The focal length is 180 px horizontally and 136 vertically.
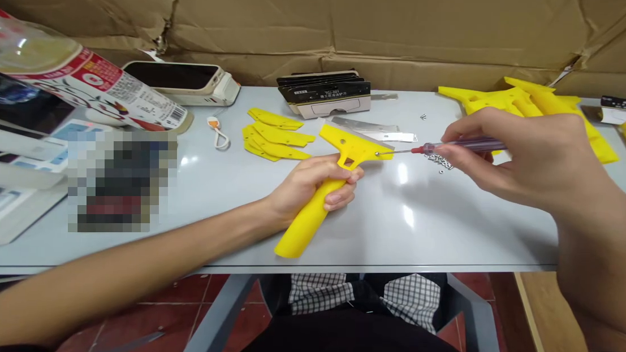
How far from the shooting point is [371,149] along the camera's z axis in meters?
0.207

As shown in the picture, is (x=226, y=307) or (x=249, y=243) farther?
(x=226, y=307)

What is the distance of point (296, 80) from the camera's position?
0.268 meters

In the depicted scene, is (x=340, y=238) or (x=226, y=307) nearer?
(x=340, y=238)

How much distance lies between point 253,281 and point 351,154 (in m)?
0.467

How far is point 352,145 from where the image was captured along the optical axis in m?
0.200

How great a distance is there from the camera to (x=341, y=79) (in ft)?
0.806

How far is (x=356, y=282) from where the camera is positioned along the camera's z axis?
0.446 meters

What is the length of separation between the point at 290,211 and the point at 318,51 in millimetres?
330

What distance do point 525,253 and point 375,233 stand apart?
19.2 cm

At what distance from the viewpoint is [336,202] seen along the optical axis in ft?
0.612

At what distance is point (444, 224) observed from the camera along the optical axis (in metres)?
0.197

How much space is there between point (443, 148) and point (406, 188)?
0.415 feet

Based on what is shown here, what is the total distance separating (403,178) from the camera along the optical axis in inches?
9.34

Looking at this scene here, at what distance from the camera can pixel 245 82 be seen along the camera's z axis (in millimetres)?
395

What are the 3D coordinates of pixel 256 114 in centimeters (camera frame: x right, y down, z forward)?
(-8.6, -13.7, 34.9)

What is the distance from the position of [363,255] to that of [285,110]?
0.325 meters

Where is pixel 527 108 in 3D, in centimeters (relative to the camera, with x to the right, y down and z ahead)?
(33.5, -14.6, 20.1)

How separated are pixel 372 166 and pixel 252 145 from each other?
7.47 inches

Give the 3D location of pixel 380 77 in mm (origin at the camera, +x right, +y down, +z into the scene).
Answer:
(119, -237, 308)
